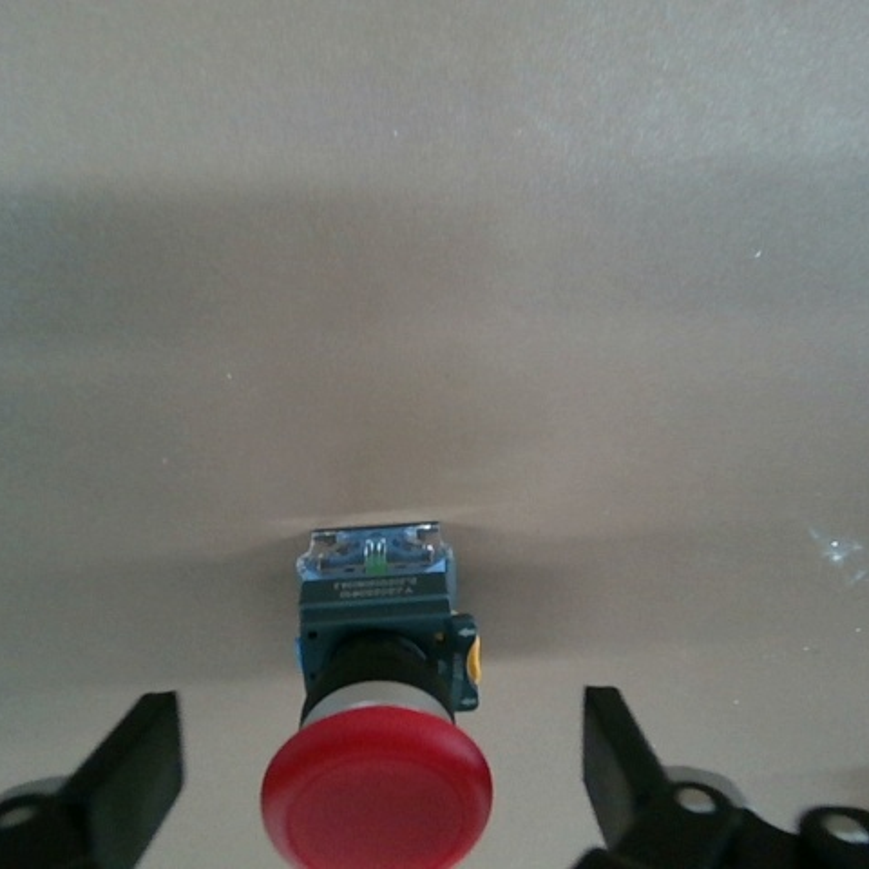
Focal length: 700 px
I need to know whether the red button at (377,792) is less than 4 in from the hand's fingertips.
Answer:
yes
